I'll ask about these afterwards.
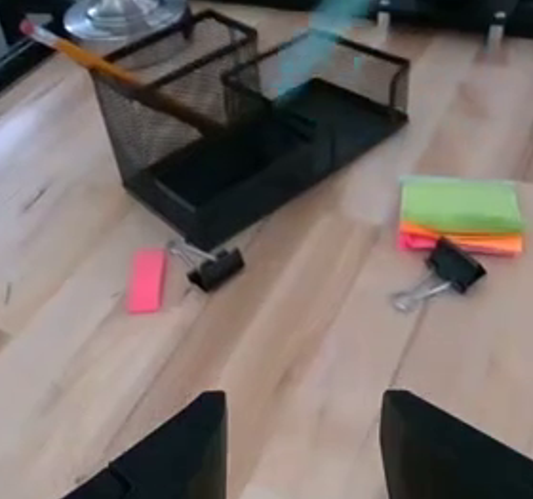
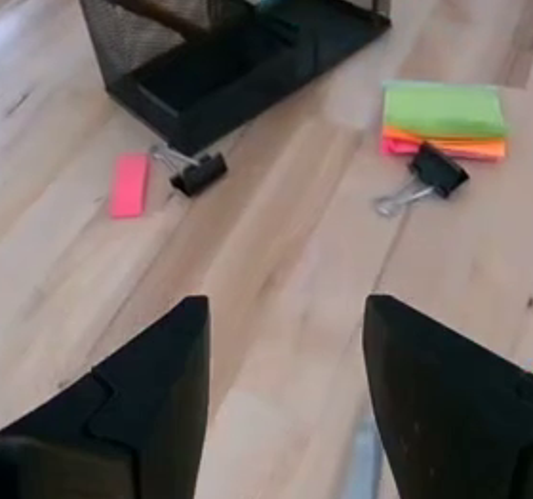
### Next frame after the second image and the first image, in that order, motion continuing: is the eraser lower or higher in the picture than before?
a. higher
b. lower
b

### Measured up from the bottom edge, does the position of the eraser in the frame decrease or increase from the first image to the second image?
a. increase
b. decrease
a

